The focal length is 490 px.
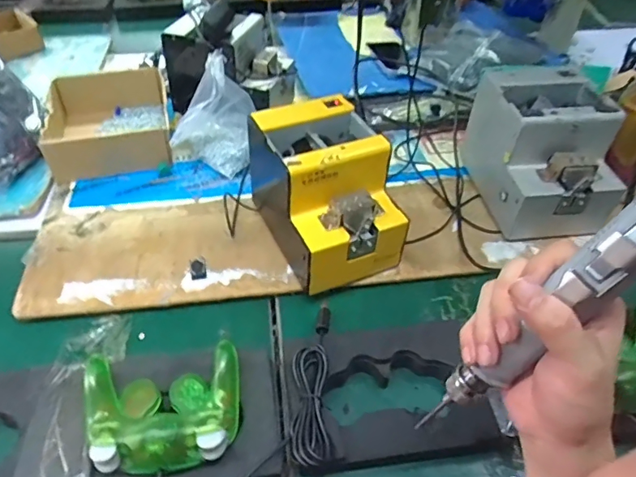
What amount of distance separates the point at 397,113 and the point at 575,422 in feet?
2.05

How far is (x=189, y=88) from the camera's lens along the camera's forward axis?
30.71 inches

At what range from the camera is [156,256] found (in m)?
0.60

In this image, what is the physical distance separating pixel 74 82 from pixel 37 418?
1.933 feet

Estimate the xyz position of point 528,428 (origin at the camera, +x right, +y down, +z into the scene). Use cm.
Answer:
(13.6, 12.4, 32.4)

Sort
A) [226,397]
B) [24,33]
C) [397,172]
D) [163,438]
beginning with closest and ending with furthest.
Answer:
[163,438] → [226,397] → [397,172] → [24,33]

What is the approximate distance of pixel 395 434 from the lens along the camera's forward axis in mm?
443

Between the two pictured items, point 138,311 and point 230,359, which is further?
point 138,311

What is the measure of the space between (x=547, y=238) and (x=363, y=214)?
266mm

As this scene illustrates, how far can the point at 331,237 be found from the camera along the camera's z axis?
528mm

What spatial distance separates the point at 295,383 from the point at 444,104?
1.860 ft

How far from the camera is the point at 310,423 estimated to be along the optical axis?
43.1cm

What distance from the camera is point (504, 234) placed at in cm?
64.3

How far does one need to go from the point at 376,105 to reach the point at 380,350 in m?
0.48

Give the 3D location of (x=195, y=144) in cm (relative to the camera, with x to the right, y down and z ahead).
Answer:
(-19.1, -14.5, 74.7)

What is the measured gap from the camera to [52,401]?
446mm

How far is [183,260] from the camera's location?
1.978ft

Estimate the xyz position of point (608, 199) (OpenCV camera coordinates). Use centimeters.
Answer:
(34.7, -4.6, 60.2)

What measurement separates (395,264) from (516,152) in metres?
0.20

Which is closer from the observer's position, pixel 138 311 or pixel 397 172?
pixel 138 311

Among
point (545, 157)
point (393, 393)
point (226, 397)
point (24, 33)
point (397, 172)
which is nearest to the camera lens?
point (226, 397)

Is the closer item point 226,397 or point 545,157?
point 226,397

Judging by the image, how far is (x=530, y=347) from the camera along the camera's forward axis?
31.1 centimetres
